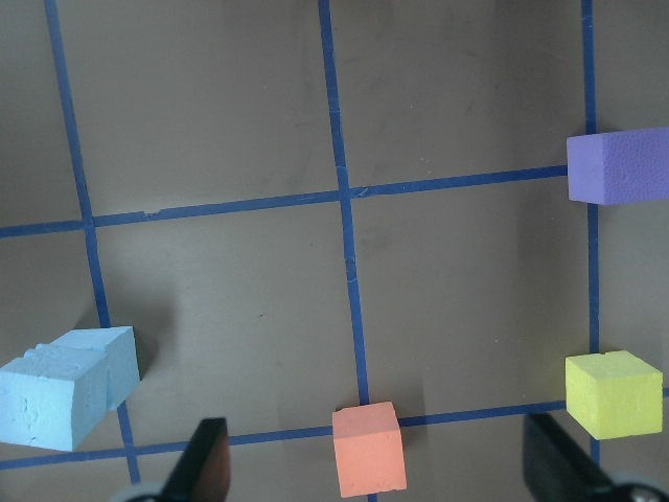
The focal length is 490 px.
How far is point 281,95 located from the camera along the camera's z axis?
1.464 feet

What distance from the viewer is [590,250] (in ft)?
1.557

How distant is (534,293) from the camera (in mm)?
481

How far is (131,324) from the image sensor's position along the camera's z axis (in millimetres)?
479

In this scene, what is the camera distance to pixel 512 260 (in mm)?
475

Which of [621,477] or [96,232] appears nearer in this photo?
[96,232]

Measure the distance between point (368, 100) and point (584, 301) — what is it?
0.290m

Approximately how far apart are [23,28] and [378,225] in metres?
0.368

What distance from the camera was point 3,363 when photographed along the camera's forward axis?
0.483 metres

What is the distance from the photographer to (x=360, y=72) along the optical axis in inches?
17.49

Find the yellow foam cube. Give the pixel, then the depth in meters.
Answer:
(612, 393), 0.434 meters

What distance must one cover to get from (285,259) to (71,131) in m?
0.230

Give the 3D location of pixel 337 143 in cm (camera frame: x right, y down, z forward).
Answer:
(0.0, -10.0, 45.4)

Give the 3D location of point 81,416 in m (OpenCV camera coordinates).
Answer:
(-0.202, 0.131, 0.382)

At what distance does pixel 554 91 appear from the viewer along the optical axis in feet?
1.475

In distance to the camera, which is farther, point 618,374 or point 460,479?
point 460,479

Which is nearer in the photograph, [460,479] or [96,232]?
[96,232]

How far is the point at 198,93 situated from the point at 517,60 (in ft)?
0.965
